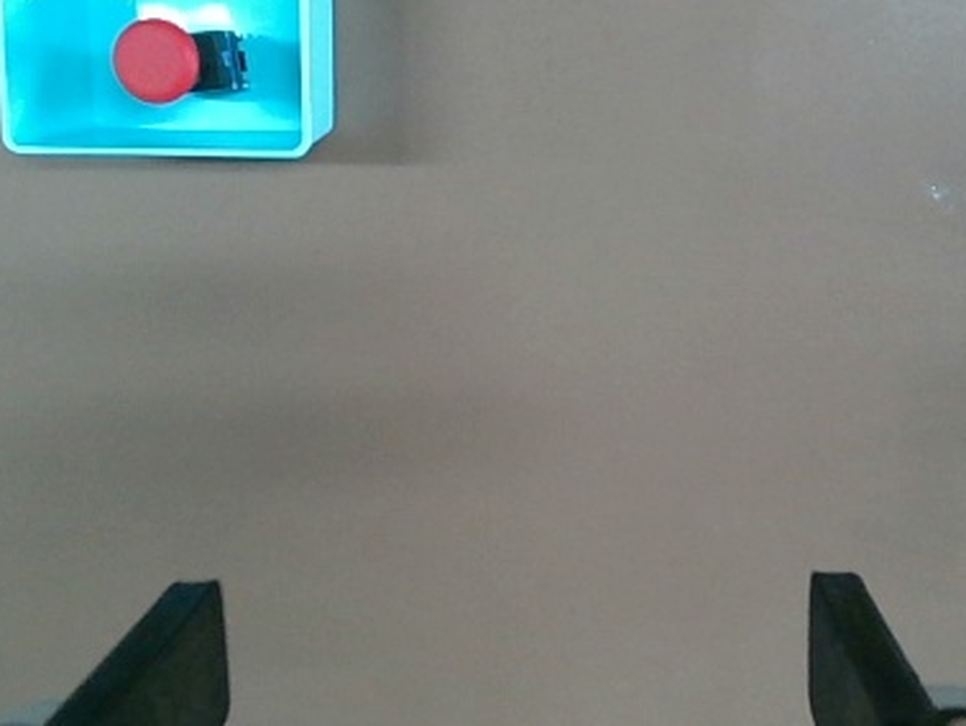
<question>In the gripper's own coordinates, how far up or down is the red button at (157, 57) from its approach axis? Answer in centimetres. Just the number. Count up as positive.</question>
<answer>+11.3</answer>
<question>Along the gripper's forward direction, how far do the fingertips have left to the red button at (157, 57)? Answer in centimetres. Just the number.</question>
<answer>28.7</answer>
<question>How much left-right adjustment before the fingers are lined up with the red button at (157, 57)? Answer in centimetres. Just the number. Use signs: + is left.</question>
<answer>+18.1</answer>
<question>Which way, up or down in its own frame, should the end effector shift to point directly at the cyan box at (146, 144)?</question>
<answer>up</answer>
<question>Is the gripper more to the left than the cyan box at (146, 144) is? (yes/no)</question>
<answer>no</answer>
